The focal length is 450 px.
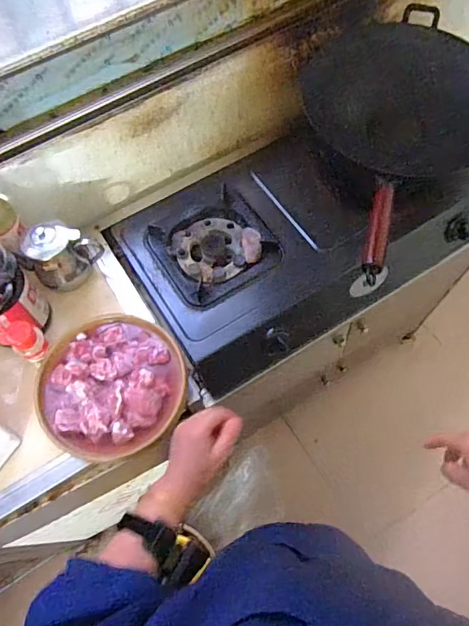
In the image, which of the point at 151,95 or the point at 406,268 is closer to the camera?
the point at 151,95

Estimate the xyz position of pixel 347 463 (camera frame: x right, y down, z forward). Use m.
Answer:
(0.382, 0.513, 1.511)

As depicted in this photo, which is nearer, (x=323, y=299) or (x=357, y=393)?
(x=323, y=299)

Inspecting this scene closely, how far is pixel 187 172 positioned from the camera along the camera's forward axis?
976 mm

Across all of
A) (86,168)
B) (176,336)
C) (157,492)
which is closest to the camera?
(157,492)

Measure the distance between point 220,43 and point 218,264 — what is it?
398 mm

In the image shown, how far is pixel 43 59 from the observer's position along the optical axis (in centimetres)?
70.0

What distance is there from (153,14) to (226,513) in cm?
122.3

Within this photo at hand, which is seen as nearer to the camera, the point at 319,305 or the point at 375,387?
the point at 319,305

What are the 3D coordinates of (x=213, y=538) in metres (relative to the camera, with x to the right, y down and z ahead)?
(-0.062, 0.662, 1.296)

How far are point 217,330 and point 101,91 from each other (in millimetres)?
458

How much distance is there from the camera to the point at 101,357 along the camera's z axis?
70.8 centimetres

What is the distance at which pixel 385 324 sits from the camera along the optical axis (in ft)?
5.108

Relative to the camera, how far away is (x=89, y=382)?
0.687 meters

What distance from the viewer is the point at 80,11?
0.884 metres

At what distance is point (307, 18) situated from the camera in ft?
2.899

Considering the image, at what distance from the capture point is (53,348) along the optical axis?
719 millimetres

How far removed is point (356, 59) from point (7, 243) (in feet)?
2.536

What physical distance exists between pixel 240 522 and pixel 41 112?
1.162 metres

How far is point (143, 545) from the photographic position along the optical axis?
0.457m

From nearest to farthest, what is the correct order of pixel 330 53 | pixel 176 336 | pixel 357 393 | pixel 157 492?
pixel 157 492
pixel 176 336
pixel 330 53
pixel 357 393

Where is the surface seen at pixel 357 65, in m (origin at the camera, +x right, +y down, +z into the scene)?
(0.252, -0.508, 0.951)

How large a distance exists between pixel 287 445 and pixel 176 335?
0.786 meters
